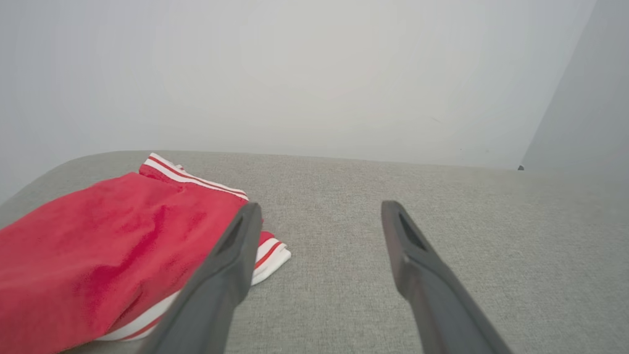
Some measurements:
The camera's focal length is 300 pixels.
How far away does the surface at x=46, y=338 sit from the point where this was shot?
I'd estimate 15.6 centimetres.
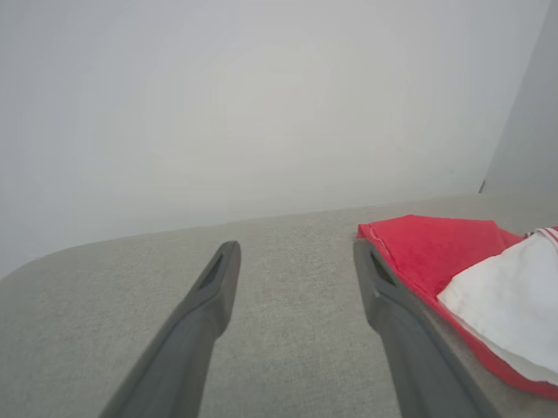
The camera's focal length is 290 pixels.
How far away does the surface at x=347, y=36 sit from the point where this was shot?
I'd estimate 44.6 centimetres.
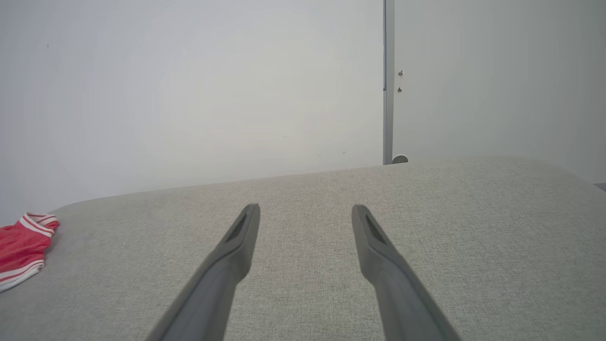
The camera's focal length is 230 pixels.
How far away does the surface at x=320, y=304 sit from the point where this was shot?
I'd estimate 21.6 centimetres.
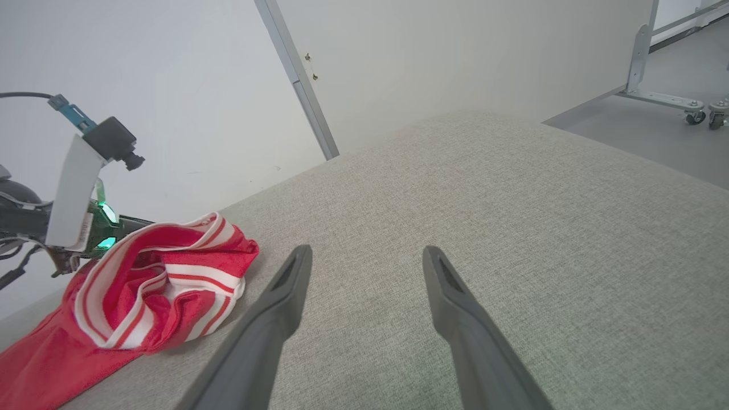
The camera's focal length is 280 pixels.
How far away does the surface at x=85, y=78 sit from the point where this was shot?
I'd estimate 44.0 centimetres.
